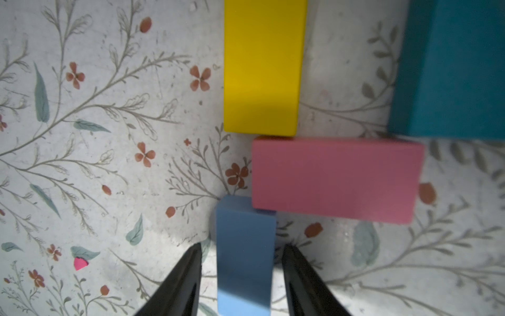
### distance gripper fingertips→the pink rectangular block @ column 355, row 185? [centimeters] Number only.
6

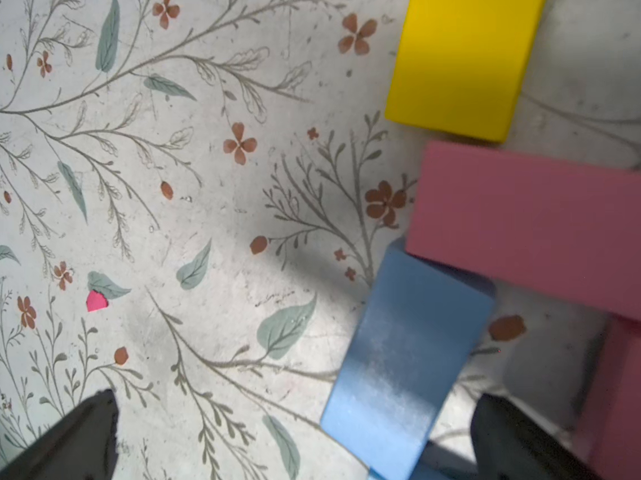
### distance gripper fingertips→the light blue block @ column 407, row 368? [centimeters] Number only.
3

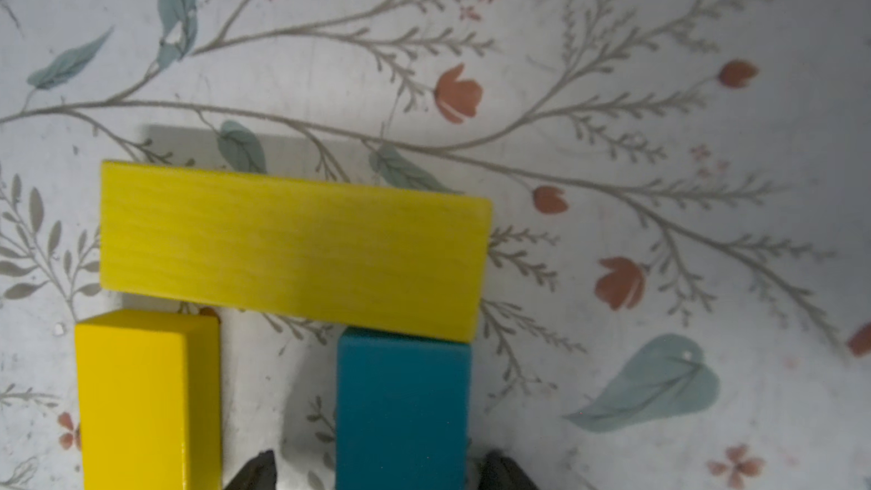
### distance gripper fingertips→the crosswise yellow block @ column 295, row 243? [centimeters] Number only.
6

